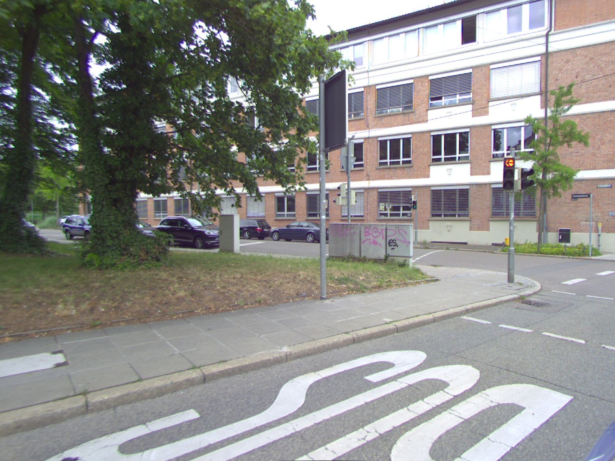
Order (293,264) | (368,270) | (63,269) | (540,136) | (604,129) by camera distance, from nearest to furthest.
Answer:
1. (63,269)
2. (368,270)
3. (293,264)
4. (540,136)
5. (604,129)

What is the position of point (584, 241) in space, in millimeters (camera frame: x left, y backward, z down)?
(-14414, -19235, 559)

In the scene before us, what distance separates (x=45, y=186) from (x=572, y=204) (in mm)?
31872

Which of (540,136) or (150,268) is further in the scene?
(540,136)

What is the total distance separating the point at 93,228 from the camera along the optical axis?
8240 millimetres

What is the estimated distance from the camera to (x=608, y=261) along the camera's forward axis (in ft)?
50.1

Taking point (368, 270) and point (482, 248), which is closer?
point (368, 270)

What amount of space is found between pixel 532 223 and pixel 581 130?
568 cm

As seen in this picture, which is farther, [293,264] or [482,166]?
[482,166]

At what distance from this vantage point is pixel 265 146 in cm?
897

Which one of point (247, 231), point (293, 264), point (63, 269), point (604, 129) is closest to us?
point (63, 269)

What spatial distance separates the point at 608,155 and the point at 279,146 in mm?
21297

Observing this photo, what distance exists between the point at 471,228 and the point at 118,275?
2258 centimetres

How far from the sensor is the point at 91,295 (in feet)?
19.2

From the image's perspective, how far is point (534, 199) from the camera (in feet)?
74.8

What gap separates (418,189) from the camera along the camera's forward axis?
26402 millimetres

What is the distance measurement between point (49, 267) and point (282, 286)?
16.8ft

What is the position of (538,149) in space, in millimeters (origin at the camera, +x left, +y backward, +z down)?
(-11846, -19020, -3985)

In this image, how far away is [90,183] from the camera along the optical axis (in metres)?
8.21

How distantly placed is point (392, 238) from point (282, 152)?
14.3ft

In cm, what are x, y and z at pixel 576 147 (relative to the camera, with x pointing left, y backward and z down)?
(-1569, -2150, -465)

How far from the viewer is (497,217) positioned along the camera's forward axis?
23.8 metres

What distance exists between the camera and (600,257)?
1714 centimetres
